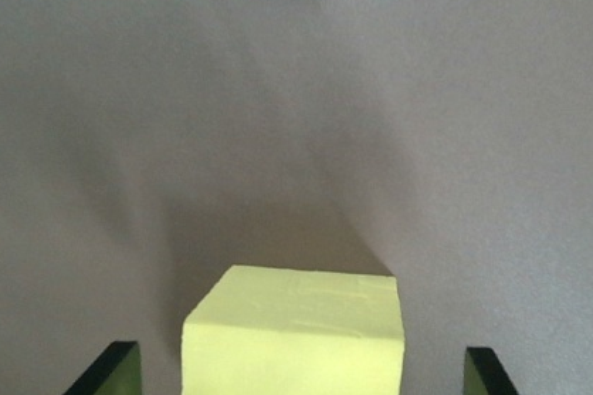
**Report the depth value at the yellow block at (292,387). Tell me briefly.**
158 mm from the camera.

